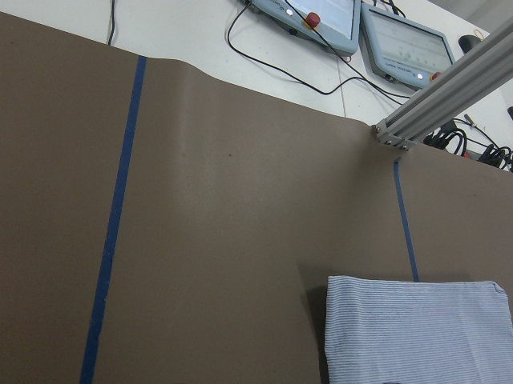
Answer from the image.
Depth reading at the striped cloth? 442 mm
